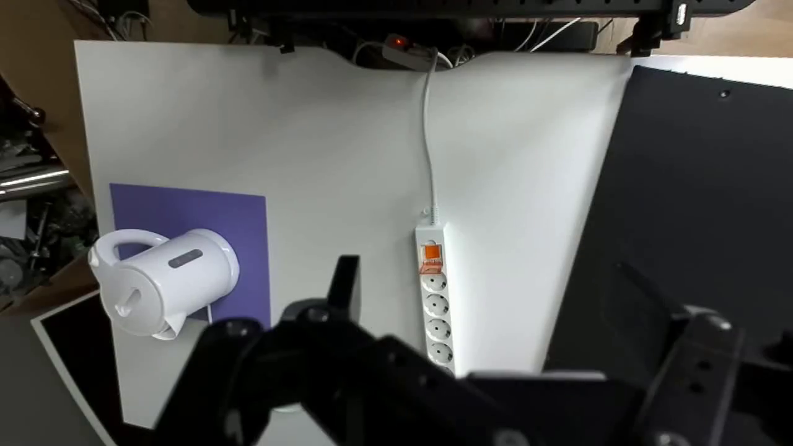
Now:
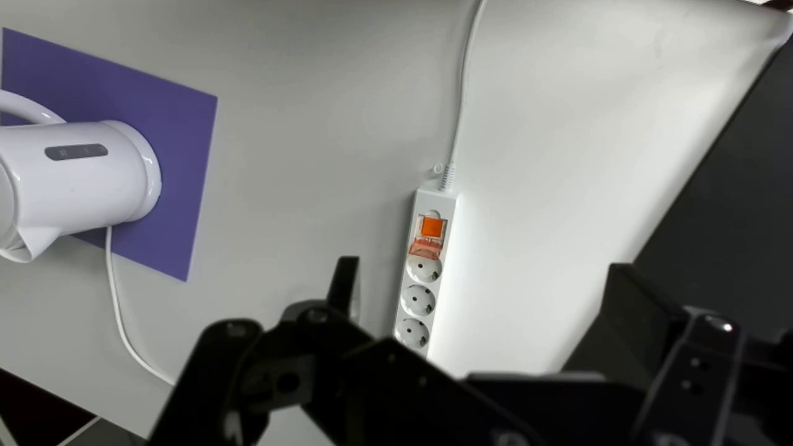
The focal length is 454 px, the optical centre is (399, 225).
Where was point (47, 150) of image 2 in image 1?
[169, 262]
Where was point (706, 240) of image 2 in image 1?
[624, 215]
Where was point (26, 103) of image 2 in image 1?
[144, 233]
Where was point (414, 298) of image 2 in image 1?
[434, 304]
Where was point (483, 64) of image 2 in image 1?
[438, 133]
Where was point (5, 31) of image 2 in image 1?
[111, 185]
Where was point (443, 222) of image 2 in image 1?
[439, 246]
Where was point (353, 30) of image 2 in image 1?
[346, 131]
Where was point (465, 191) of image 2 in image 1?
[449, 222]
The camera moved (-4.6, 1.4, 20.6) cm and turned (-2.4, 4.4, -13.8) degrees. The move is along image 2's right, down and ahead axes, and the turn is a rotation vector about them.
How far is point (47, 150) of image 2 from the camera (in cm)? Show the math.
In image 1: (169, 262)
Lens distortion: small
Without the rotation = (169, 262) rotated by (2.4, -4.4, 13.8) degrees = (124, 182)
Parallax in x = 124 - 47 = 77 px
Pixels from centre = 124 - 399 = -275 px
Depth = (focal length * move right - pixels from centre * move ahead) / parallax = (454 * (-4.6) - (-275) * 20.6) / 77 = (-2088.4 - (-5665)) / 77 = 3576.6 / 77 = 46.4 cm
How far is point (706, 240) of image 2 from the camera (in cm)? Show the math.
In image 1: (624, 215)
Lens distortion: small
Without the rotation = (624, 215) rotated by (2.4, -4.4, 13.8) degrees = (581, 245)
Parallax in x = 581 - 706 = -125 px
Pixels from centre = 581 - 399 = 182 px
Depth = (focal length * move right - pixels from centre * move ahead) / parallax = (454 * (-4.6) - 182 * 20.6) / (-125) = (-2088.4 - 3749.2) / (-125) = -5837.6 / (-125) = 46.7 cm
